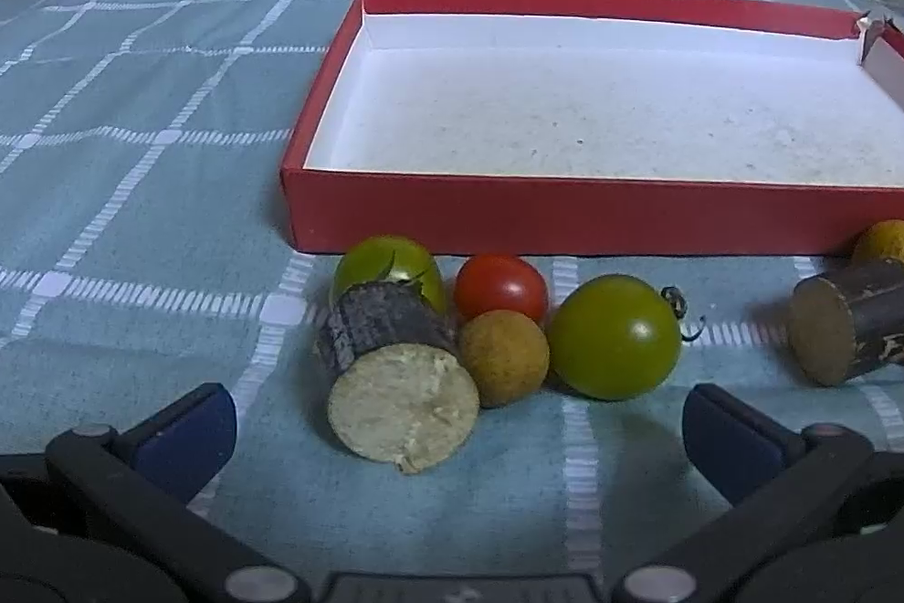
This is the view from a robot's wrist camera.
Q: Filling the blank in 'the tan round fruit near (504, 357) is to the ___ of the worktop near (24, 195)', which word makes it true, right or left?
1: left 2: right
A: 2
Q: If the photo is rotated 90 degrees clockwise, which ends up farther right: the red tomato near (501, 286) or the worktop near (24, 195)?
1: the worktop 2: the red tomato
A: 1
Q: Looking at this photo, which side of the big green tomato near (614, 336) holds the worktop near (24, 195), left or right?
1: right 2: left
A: 2
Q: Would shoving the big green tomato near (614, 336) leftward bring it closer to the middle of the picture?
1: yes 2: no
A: 1
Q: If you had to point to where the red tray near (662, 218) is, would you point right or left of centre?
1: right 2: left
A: 1
